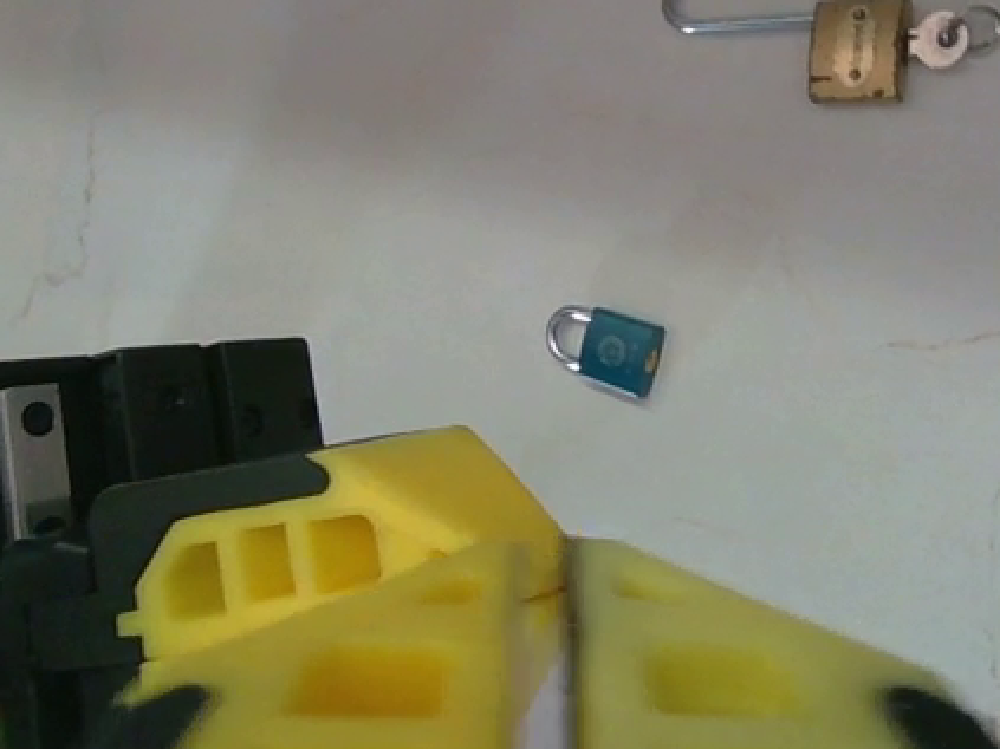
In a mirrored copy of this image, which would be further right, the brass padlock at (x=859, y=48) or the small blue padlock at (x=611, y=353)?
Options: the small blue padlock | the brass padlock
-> the small blue padlock
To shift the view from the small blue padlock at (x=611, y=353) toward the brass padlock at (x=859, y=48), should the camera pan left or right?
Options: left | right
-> right
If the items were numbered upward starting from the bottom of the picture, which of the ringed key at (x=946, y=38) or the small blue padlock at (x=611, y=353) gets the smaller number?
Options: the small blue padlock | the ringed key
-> the small blue padlock
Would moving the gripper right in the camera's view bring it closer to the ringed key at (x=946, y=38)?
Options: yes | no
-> yes
